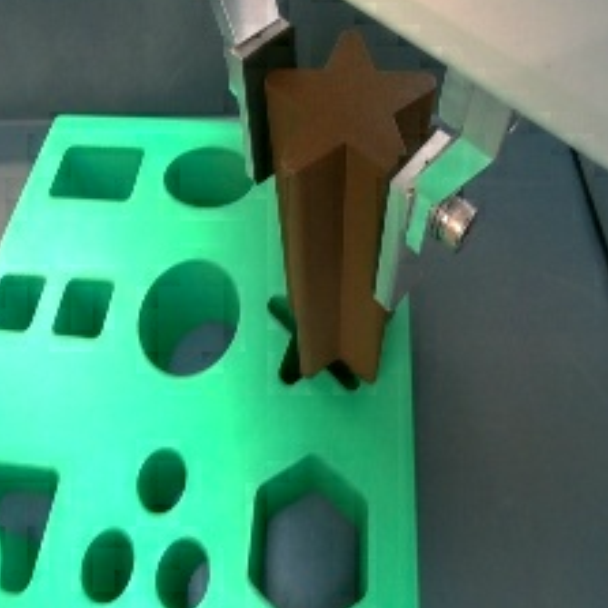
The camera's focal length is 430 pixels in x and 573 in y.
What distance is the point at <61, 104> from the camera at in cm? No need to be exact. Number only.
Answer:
35
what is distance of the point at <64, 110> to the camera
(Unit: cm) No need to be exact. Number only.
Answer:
35
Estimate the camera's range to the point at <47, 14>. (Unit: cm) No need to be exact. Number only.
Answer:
31
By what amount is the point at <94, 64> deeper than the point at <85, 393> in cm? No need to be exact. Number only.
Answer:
13
